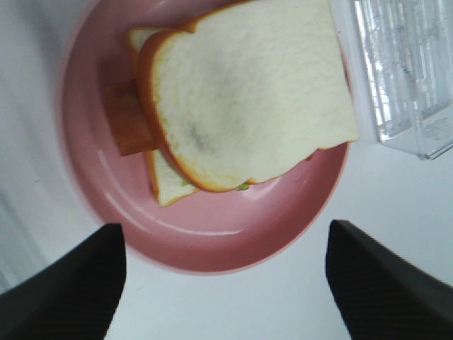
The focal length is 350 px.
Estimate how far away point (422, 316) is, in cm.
6.8
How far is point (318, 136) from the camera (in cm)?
22.1
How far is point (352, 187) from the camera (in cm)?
33.0
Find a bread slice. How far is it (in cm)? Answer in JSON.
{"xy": [244, 93], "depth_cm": 19.3}
